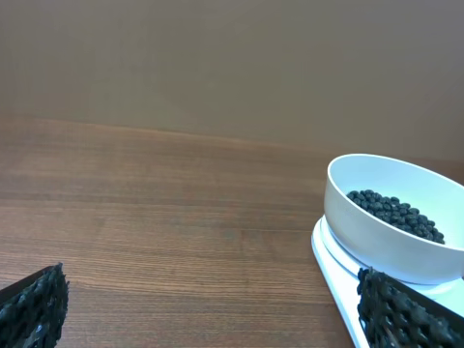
Tell me which way, left or right, the TCP should go for the white scale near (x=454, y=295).
Right.

Please report the distance between the fingertips and the white bowl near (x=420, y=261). Answer in m.
About 0.235 meters.

Depth of the white scale from the viewer? Answer in m.
About 0.311 meters.

Determine, in the wrist camera frame, whether the TCP must shift up or down to point straight at the white scale.
Down.

